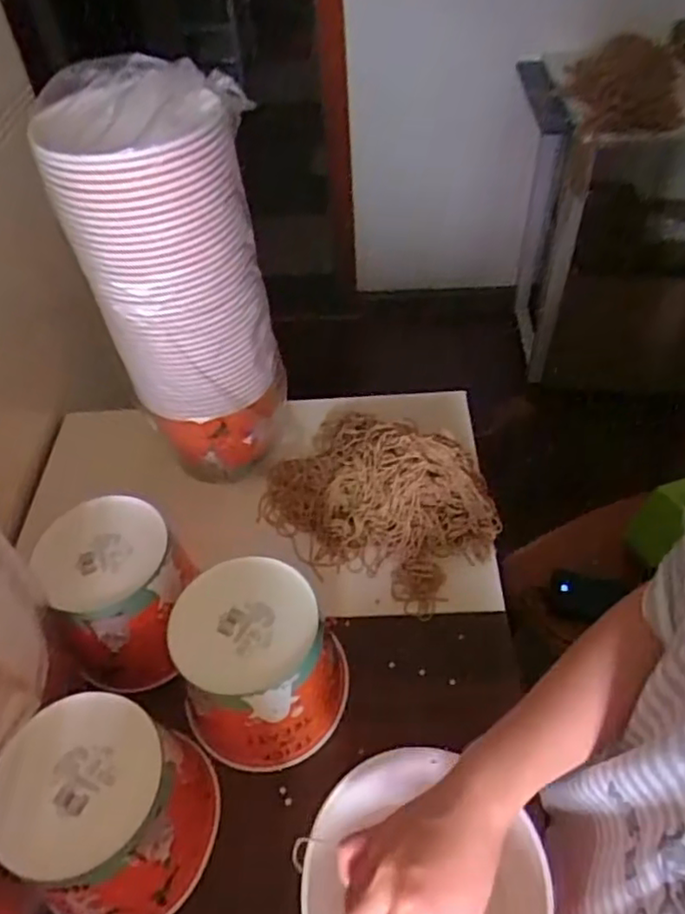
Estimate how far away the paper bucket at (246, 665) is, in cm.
60.6
